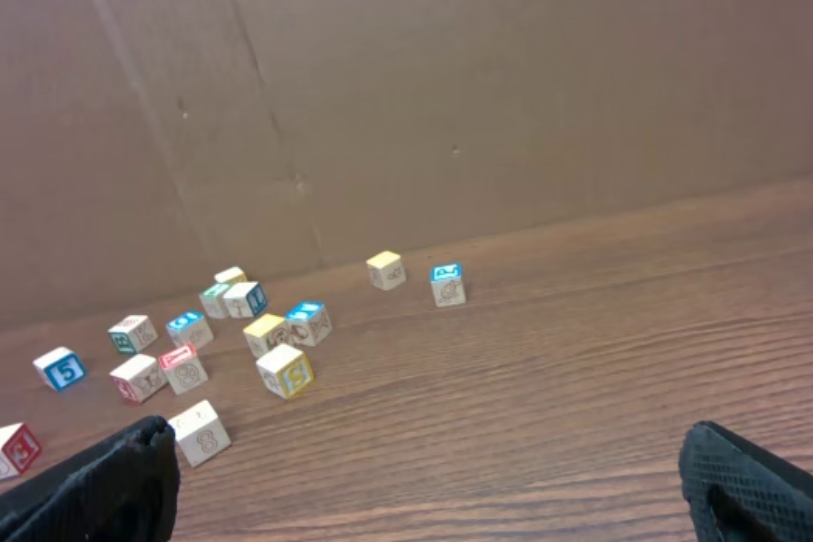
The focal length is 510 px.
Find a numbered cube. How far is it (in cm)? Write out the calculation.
Pixel: (61, 368)
Endpoints: (50, 350), (69, 384)
Span in the image = sqrt((69 - 50)**2 + (384 - 350)**2) = 39 px
Actual span ~ 4.0 cm
Depth = focal length * actual span / span in the image = 510 * 4.0 / 39 = 52.3 cm
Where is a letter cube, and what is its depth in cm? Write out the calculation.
Pixel: (140, 379)
Endpoints: (119, 391), (158, 365)
Span in the image = sqrt((158 - 119)**2 + (391 - 365)**2) = 47 px
Actual span ~ 4.0 cm
Depth = focal length * actual span / span in the image = 510 * 4.0 / 47 = 43.4 cm
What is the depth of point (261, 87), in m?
0.551
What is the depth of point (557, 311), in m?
0.445
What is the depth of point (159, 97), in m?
0.556
